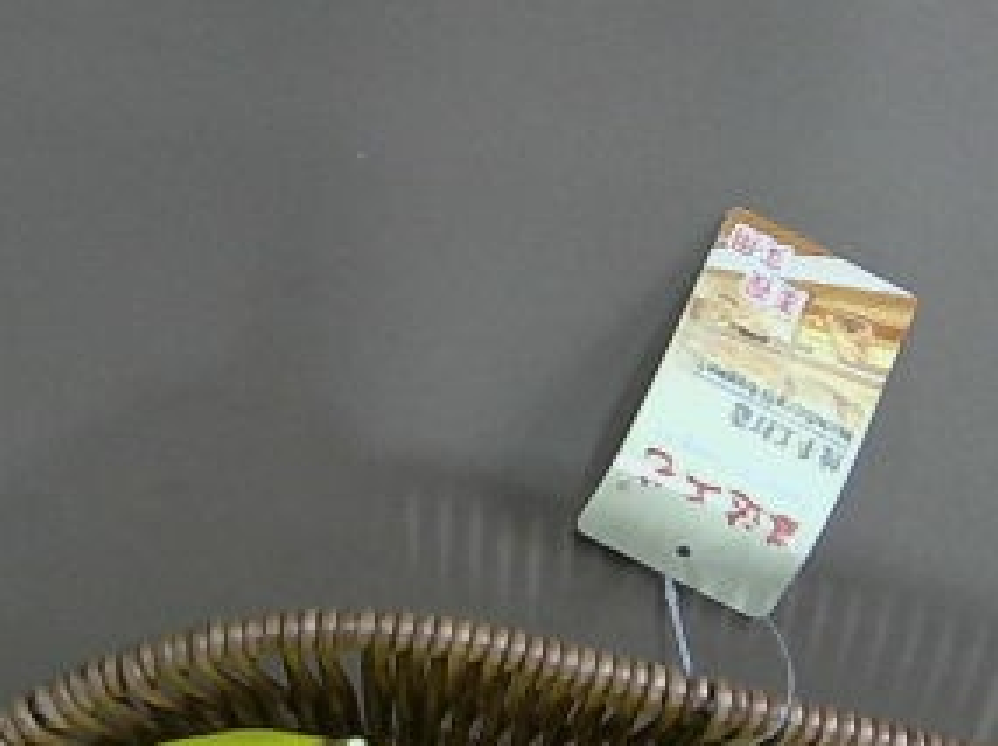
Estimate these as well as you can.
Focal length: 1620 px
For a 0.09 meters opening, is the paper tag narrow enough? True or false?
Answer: True
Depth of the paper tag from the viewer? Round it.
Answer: Approx. 0.32 meters
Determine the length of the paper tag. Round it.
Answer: Approx. 0.07 meters
